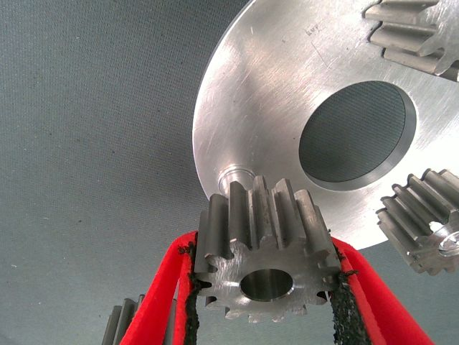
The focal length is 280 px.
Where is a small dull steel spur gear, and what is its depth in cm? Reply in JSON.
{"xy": [267, 258], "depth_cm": 7.4}
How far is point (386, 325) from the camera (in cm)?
6.2
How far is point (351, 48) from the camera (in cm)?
9.8
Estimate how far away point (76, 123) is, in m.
0.109
